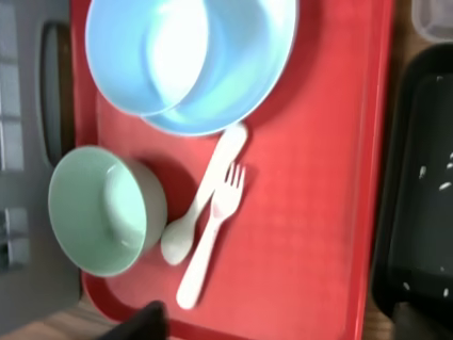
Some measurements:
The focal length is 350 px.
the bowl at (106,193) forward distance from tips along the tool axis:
26 centimetres
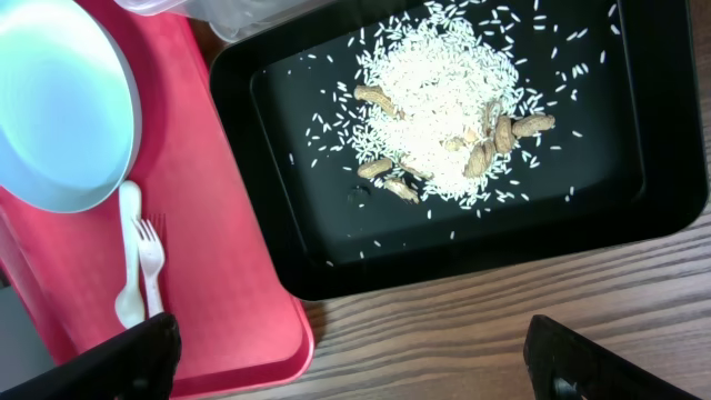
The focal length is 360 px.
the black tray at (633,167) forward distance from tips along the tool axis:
15 centimetres
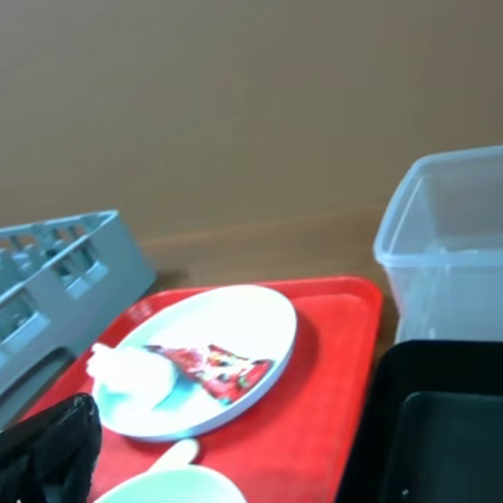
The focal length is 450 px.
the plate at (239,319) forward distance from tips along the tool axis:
30 centimetres
